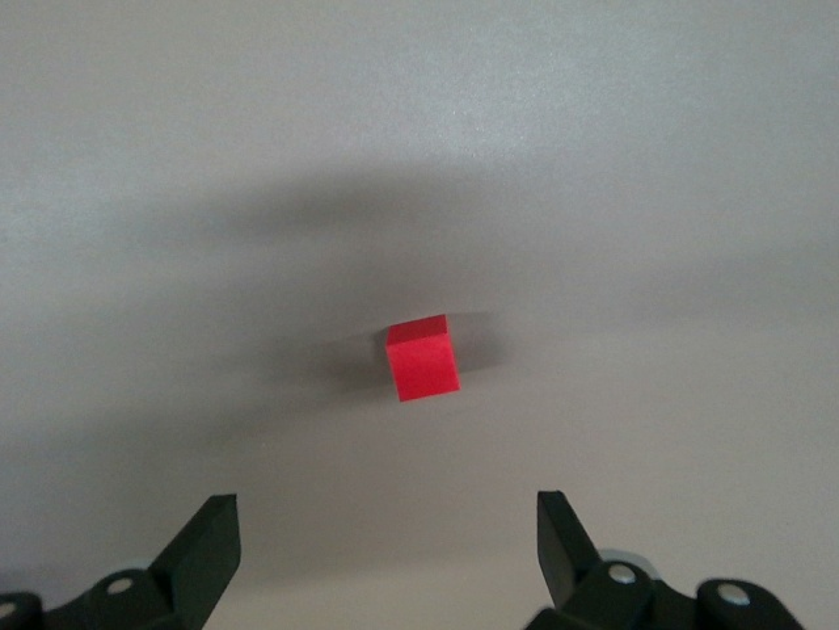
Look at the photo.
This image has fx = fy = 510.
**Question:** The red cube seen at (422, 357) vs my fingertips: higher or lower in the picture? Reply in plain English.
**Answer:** In the picture, the red cube seen at (422, 357) appears higher than the fingertips.

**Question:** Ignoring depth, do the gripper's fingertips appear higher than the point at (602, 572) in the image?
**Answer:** Yes.

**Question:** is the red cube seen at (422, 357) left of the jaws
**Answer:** no

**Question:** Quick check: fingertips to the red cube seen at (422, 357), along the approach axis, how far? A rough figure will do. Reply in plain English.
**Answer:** Along the tool axis, the red cube seen at (422, 357) sits beyond the tool tip by 0.12 metres.

